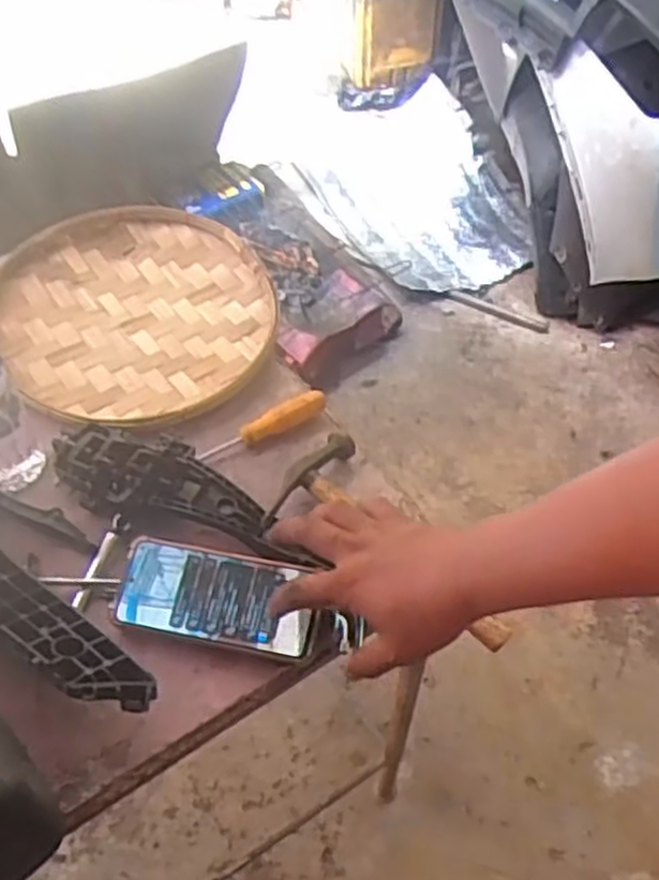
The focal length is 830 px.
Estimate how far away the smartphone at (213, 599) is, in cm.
66.0
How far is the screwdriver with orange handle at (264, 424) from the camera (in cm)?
77.3
